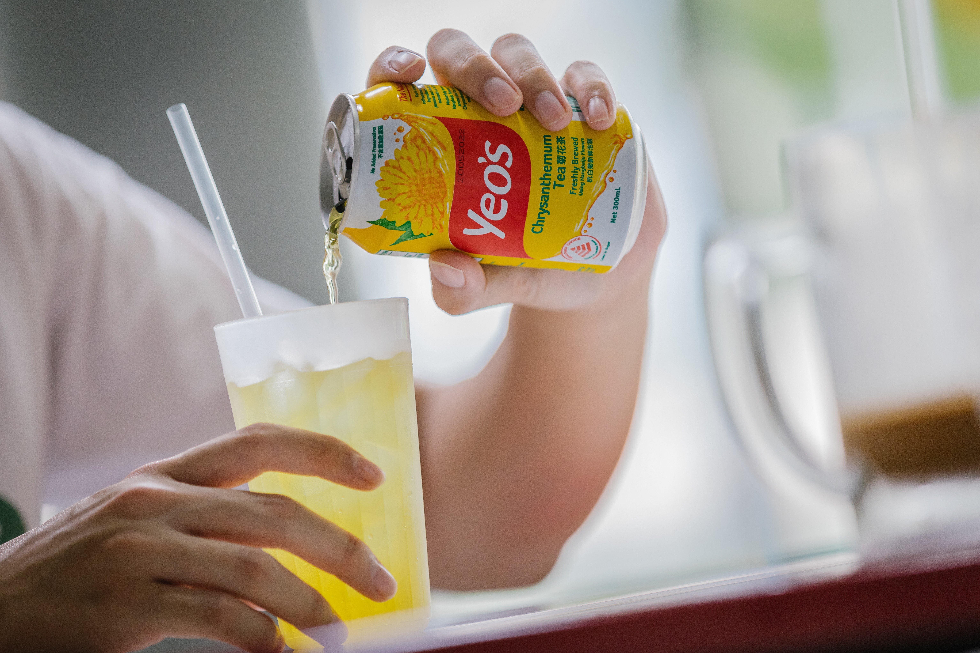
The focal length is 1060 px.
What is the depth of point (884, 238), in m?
0.481
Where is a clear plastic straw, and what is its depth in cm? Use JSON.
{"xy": [214, 209], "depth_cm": 38.8}
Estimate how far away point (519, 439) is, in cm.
56.0
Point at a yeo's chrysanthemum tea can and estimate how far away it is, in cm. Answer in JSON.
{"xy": [479, 180], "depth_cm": 36.9}
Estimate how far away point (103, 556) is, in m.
0.308
